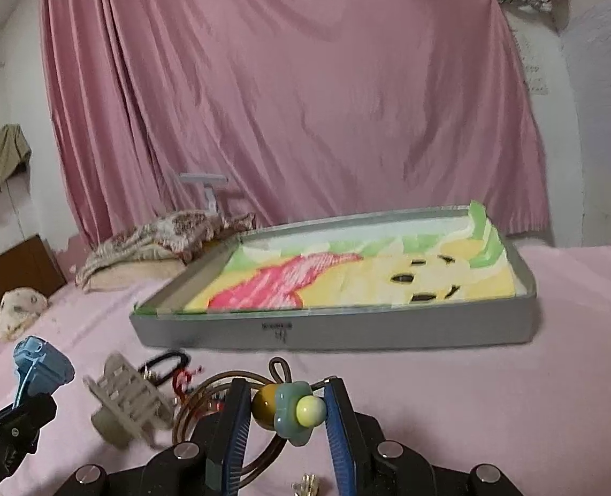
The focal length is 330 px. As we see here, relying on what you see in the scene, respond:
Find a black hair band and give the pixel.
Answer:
(166,364)

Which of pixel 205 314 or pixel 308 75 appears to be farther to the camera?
pixel 308 75

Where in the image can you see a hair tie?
[292,409]

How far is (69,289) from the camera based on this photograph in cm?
173.5

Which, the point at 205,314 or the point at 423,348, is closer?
the point at 423,348

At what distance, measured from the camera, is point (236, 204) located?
1402 mm

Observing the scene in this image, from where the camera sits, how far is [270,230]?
0.490 metres

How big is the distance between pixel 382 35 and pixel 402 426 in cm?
127.0

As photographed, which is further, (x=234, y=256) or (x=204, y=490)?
(x=234, y=256)

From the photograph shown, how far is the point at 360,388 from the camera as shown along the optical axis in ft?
0.610

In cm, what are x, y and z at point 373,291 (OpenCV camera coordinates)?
(6.2, 3.8, 29.4)

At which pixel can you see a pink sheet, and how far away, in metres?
(559, 361), 0.154 metres

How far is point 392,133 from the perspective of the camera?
1.173 m

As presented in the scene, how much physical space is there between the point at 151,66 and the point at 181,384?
159.5 cm

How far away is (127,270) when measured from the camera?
3.886ft

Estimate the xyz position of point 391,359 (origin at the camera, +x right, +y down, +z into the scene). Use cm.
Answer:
(5.8, 7.2, 20.5)

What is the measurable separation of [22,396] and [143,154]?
1518 mm

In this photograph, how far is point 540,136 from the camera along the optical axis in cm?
96.8

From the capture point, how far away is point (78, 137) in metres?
1.480

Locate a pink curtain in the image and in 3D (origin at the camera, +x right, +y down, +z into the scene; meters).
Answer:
(292,94), at (-0.044, -0.623, 1.222)

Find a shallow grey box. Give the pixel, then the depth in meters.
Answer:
(399, 332), 0.202 meters

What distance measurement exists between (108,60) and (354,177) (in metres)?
1.345
